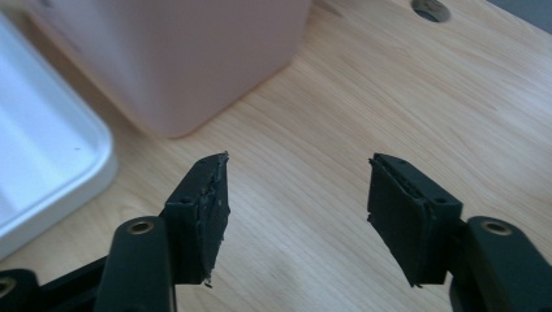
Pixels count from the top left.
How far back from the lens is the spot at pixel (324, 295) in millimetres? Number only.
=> 165
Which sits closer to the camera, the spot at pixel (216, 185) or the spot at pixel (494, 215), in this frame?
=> spot at pixel (216, 185)
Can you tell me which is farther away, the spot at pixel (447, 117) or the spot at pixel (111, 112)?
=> spot at pixel (447, 117)
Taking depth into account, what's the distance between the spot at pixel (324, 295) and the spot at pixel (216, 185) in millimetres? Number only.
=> 116
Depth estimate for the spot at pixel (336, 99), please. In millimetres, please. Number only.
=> 241
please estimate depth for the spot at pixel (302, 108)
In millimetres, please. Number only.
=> 231
